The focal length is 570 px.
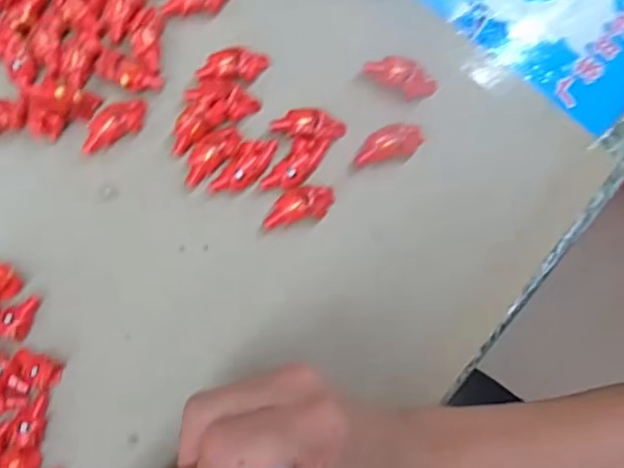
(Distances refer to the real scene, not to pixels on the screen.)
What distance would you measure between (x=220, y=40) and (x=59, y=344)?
0.195 meters

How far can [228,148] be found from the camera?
314mm

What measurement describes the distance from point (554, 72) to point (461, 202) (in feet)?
0.326

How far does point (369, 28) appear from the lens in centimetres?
34.7

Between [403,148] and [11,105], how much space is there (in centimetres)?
22.0

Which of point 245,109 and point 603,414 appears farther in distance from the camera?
point 245,109

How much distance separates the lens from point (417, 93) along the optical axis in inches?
13.20

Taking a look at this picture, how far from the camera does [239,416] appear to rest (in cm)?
22.7

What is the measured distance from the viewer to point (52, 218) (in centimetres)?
30.9

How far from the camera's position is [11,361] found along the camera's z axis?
0.283m

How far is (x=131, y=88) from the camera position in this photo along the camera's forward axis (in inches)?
12.45

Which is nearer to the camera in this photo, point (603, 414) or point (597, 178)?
point (603, 414)

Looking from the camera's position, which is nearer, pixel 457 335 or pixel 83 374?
pixel 83 374

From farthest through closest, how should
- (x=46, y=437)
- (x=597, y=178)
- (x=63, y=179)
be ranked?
(x=597, y=178), (x=63, y=179), (x=46, y=437)

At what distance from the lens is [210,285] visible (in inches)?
12.14

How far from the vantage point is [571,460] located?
275mm

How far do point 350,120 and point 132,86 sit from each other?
12.6 cm

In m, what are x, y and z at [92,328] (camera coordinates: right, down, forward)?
(-0.119, 0.051, 0.299)

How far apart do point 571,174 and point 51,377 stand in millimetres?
317

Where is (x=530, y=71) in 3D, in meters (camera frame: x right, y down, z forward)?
(0.130, -0.098, 0.354)

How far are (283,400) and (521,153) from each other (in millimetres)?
213

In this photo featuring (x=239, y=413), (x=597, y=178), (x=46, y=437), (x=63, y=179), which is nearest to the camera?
(x=239, y=413)

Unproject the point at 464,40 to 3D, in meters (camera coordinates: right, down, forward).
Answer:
(0.091, -0.116, 0.351)
